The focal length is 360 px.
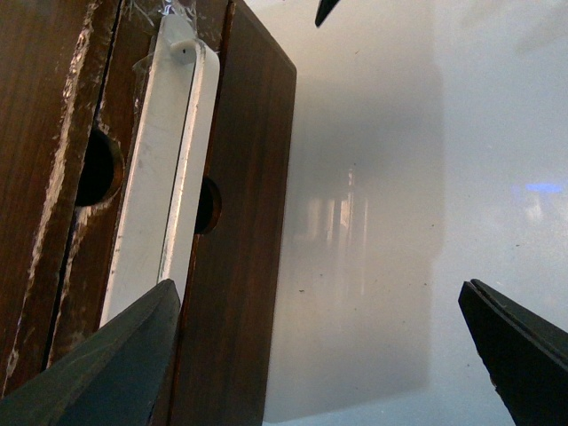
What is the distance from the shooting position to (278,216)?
33.3cm

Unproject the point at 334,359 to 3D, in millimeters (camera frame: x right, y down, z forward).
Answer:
(42, 119, 297)

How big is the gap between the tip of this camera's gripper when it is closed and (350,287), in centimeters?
21.2

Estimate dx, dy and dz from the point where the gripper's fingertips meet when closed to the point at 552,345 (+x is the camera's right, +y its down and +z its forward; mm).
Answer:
(47, 5, -29)

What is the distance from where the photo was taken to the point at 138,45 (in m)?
0.190

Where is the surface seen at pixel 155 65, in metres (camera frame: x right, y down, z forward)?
(-0.071, -0.085, 0.196)

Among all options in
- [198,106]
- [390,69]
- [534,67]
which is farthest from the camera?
[390,69]

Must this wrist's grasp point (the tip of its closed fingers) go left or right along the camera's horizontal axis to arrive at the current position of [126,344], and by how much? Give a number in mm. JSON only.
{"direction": "left", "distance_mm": 42}

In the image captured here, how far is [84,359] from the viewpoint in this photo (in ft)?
0.224

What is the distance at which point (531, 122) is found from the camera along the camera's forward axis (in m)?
0.265

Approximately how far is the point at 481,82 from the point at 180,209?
0.267m

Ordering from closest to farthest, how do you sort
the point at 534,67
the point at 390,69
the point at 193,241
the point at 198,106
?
1. the point at 198,106
2. the point at 193,241
3. the point at 534,67
4. the point at 390,69

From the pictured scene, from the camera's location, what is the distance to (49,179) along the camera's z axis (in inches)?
6.02

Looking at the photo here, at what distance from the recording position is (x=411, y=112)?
0.315 metres

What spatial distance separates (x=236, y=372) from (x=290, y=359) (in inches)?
2.63

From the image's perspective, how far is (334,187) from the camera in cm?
33.3

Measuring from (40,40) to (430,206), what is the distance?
0.272 meters

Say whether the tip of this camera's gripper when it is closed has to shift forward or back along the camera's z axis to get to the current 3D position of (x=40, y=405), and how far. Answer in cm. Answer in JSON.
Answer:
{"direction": "back", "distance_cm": 4.4}

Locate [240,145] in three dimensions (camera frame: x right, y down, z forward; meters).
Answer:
(-0.033, -0.056, 0.270)

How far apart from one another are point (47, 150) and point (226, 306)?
0.149 meters

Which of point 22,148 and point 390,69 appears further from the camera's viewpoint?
point 390,69

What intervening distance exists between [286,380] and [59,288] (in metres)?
0.221

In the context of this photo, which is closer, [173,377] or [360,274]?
[173,377]

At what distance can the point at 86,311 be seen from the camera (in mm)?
162

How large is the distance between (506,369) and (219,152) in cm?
20.4

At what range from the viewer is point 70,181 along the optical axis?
0.525ft

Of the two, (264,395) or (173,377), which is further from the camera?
(264,395)
